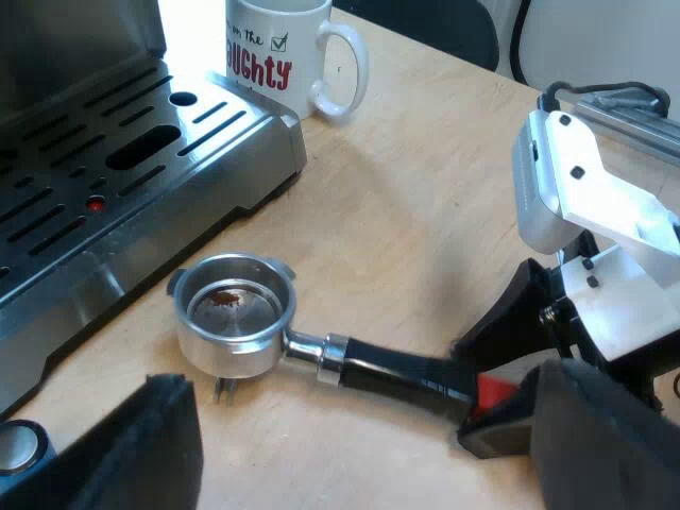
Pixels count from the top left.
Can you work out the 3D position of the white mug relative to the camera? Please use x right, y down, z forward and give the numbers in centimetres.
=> [-5.2, -17.2, 47.8]
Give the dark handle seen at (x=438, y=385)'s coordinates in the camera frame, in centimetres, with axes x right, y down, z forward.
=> [4.7, 6.1, 34.2]
